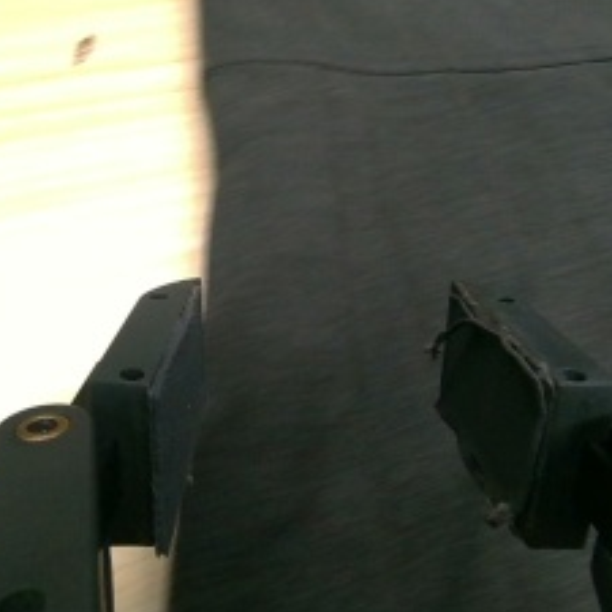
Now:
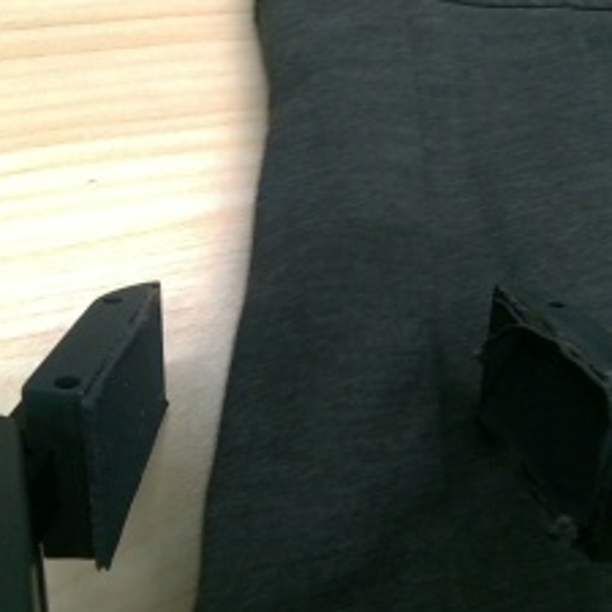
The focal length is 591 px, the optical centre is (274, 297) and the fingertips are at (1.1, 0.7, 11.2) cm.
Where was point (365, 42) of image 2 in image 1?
[288, 113]
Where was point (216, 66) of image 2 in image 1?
[174, 135]
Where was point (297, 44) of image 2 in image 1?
[234, 119]
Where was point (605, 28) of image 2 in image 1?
[483, 87]
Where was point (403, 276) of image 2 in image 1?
[323, 294]
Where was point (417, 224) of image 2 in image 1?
[334, 253]
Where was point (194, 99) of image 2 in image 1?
[158, 163]
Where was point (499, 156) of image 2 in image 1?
[401, 195]
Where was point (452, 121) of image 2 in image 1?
[363, 169]
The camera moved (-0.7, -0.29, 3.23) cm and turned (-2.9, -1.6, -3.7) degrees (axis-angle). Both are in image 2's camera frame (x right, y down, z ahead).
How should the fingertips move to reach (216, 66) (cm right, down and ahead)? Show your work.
In image 1: (174, 135)
Lens distortion: small
Without the rotation = (174, 135) rotated by (2.9, 1.6, 3.7) degrees = (201, 97)
Disparity in y = 97 - 66 = 31 px
Pixels from centre = 97 - 297 = -200 px
Depth = (focal length × move down - pixels from centre × move ahead) / disparity = (591 × (-0.29) - (-200) × 3.23) / 31 = (-171.39 - (-646)) / 31 = 474.61 / 31 = 15.3 cm
Right of the camera = (x - centre x) × depth / focal length = (216 - 274) × 15.3 / 591 = -1.5 cm
Down from the camera = (y - centre y) × depth / focal length = (66 - 297) × 15.3 / 591 = -6.0 cm
Offset = (right, down, depth) - fingertips = (-1.5, -6.0, 15.3) - (1.1, 0.7, 11.2) = (-2.6, -6.7, 4.1) cm
Between the fingers? no
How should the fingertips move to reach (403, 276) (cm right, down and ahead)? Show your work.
In image 1: (323, 294)
Lens distortion: small
Without the rotation = (323, 294) rotated by (2.9, 1.6, 3.7) degrees = (341, 268)
Disparity in x = 341 - 403 = -62 px
Pixels from centre = 341 - 274 = 67 px
Depth = (focal length × move right - pixels from centre × move ahead) / disparity = (591 × (-0.7) - 67 × 3.23) / (-62) = (-413.7 - 216.41) / (-62) = -630.11 / (-62) = 10.2 cm
Right of the camera = (x - centre x) × depth / focal length = (403 - 274) × 10.2 / 591 = 2.2 cm
Down from the camera = (y - centre y) × depth / focal length = (276 - 297) × 10.2 / 591 = -0.4 cm
Offset = (right, down, depth) - fingertips = (2.2, -0.4, 10.2) - (1.1, 0.7, 11.2) = (1.1, -1.1, -1.0) cm
Between the fingers? maybe
